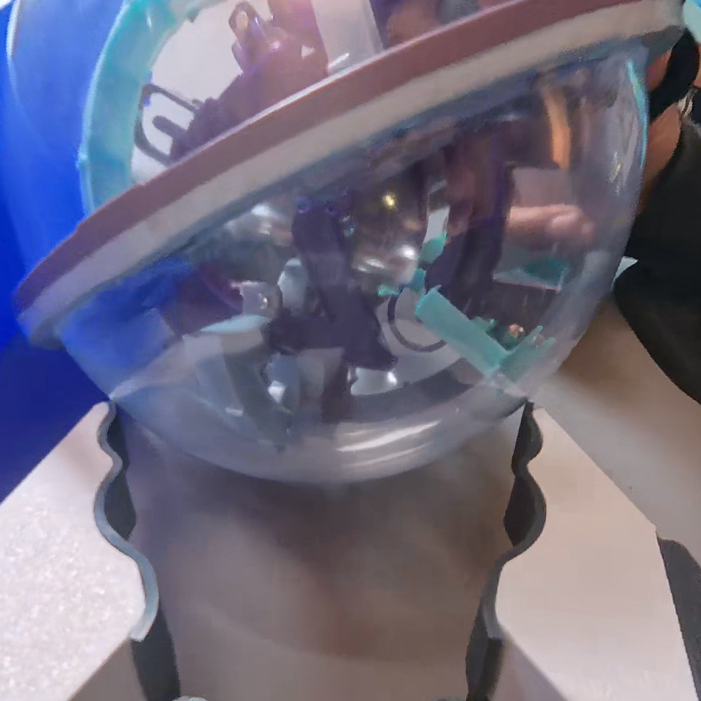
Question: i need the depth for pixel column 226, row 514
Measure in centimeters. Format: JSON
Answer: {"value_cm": 16.3}

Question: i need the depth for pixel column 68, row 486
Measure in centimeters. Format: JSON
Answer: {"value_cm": 9.0}

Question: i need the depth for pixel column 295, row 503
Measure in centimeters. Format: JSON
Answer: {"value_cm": 17.4}

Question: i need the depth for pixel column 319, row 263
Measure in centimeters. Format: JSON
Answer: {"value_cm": 8.4}

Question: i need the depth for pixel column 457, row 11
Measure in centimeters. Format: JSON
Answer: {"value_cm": 8.9}

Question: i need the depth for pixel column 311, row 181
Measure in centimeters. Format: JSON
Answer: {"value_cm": 7.4}

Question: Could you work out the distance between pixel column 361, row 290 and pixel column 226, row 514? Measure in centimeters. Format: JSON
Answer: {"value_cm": 11.0}

